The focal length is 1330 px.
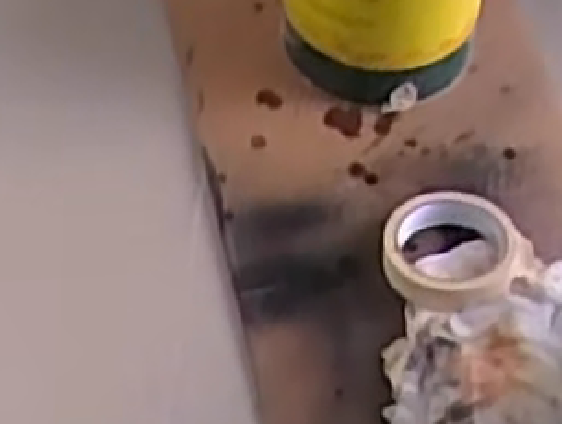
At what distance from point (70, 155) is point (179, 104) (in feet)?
0.33

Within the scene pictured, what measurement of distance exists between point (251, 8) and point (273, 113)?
0.356ft

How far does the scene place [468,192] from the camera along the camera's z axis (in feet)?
3.25

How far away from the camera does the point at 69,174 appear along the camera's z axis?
3.356 ft

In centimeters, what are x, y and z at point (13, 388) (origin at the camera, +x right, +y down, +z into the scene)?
(-17.8, 11.7, 90.5)

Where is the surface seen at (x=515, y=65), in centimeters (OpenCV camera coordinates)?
(19.9, -12.4, 112.1)

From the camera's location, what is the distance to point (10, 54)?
113.5cm

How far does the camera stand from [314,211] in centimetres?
102.1

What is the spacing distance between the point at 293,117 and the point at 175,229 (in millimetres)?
138

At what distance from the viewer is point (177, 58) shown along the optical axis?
1.10 meters

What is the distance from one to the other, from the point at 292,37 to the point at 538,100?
0.22 meters

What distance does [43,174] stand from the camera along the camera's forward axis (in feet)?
3.36

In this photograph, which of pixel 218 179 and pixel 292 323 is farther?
pixel 218 179

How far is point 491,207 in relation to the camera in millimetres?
992

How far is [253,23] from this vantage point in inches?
44.18

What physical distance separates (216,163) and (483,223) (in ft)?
0.71

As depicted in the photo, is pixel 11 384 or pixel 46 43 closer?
pixel 11 384

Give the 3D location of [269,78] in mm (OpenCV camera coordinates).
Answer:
(-9, -109, 1088)

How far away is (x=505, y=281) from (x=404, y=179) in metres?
0.12

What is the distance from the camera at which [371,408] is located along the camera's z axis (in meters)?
0.91

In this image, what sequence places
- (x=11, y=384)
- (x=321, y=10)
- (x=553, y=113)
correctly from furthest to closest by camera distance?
(x=553, y=113) → (x=321, y=10) → (x=11, y=384)

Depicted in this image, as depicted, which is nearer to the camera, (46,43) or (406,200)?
(406,200)

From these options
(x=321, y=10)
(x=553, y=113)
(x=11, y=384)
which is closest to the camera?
(x=11, y=384)
